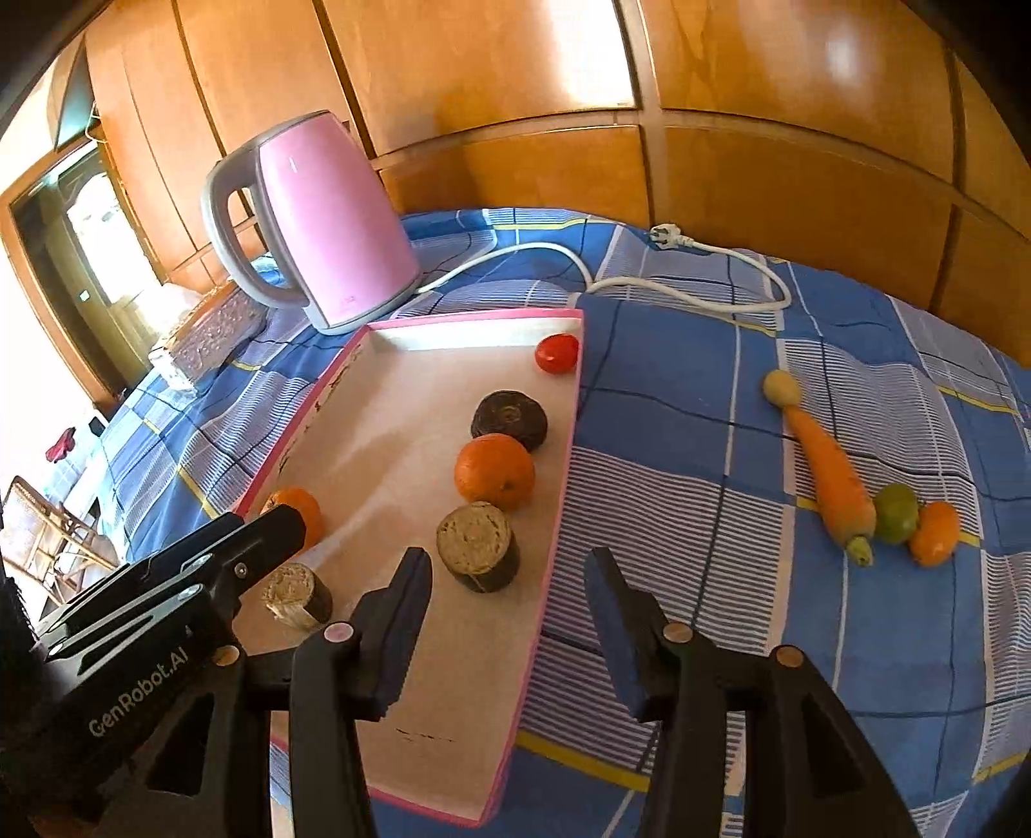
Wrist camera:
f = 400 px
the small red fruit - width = 2.9 cm
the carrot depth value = 15.2 cm
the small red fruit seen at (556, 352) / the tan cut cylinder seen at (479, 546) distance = 14.2 cm
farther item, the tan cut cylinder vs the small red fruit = the small red fruit
